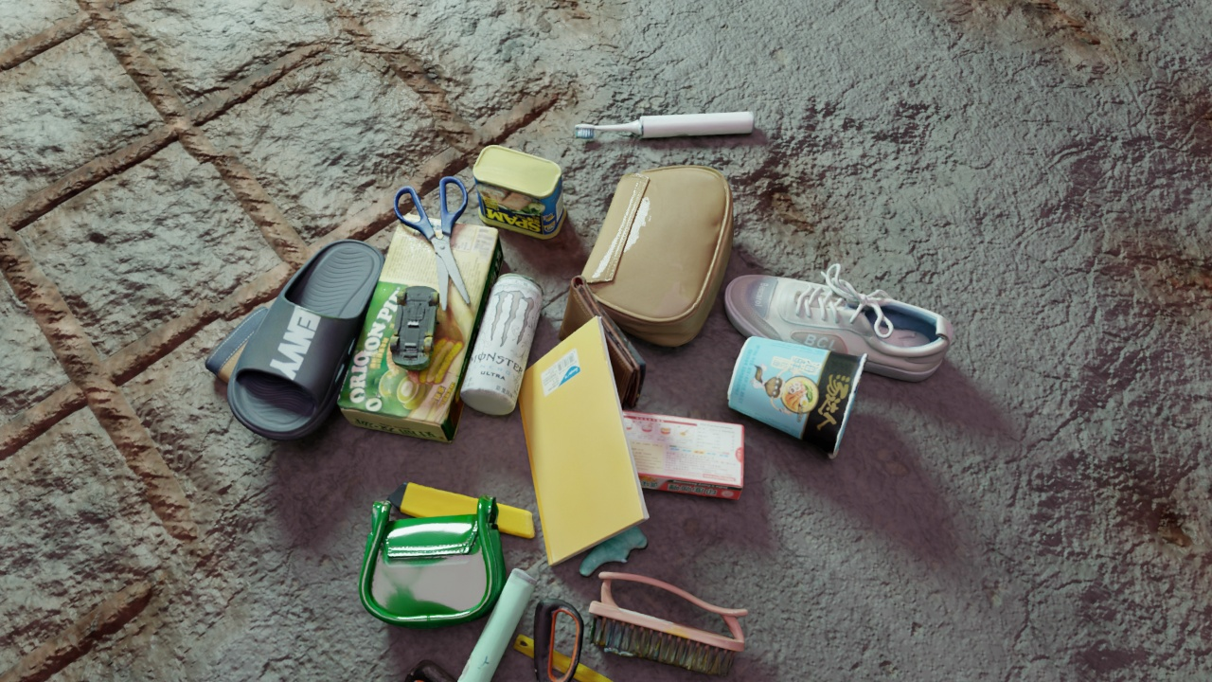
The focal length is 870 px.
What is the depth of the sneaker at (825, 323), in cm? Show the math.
Opposite edges: (728, 283), (949, 348)
Physical size parallel to the image plane: about 24.4 cm
Size in the image = sqrt((949 - 728)^2 + (348 - 283)^2) = 230 px
Distance = focal length * physical size / size in the image = 870 * 24.4 / 230 = 92.3 cm
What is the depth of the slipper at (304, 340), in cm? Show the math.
Opposite edges: (352, 239), (262, 437)
Physical size parallel to the image plane: about 22.5 cm
Size in the image = sqrt((352 - 262)^2 + (437 - 239)^2) = 217 px
Distance = focal length * physical size / size in the image = 870 * 22.5 / 217 = 90.2 cm
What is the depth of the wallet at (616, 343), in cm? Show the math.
Opposite edges: (566, 300), (639, 398)
Physical size parallel to the image plane: about 12.6 cm
Size in the image = sqrt((639 - 566)^2 + (398 - 300)^2) = 122 px
Distance = focal length * physical size / size in the image = 870 * 12.6 / 122 = 89.9 cm
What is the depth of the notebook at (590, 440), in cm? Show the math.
Opposite edges: (553, 347), (600, 543)
Physical size parallel to the image plane: about 19.7 cm
Size in the image = sqrt((600 - 553)^2 + (543 - 347)^2) = 202 px
Distance = focal length * physical size / size in the image = 870 * 19.7 / 202 = 84.8 cm
